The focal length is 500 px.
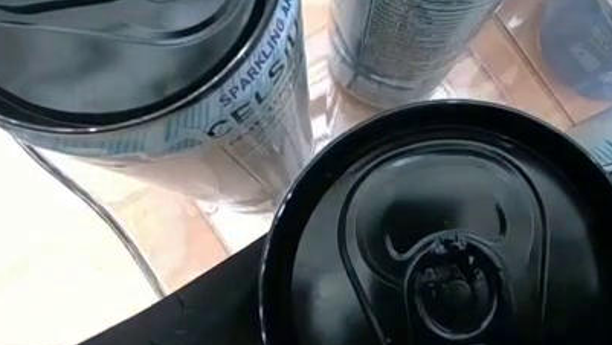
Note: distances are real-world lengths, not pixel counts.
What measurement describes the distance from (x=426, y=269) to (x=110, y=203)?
0.638 feet

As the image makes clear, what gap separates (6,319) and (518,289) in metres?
0.230

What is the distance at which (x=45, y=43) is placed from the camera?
7.6 cm

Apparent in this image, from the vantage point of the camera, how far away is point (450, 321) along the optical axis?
0.069 metres

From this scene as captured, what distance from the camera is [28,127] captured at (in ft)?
0.245

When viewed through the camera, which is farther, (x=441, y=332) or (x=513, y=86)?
(x=513, y=86)

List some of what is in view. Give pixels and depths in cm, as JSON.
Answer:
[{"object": "dark-topped can", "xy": [455, 277], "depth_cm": 6.9}]

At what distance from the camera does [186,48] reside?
7.4cm

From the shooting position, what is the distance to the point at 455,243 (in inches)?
2.72

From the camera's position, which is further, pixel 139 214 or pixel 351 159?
pixel 139 214

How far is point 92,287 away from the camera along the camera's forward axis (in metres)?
0.231

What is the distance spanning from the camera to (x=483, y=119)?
0.240ft

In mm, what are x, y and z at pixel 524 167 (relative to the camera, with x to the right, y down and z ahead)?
(34, -1, 73)

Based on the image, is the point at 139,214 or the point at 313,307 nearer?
the point at 313,307

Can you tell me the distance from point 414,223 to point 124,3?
0.174ft

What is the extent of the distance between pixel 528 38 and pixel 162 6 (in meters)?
0.212

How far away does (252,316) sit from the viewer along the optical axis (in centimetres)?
7.8

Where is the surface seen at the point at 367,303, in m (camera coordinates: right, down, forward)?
(0.009, 0.020, 0.074)
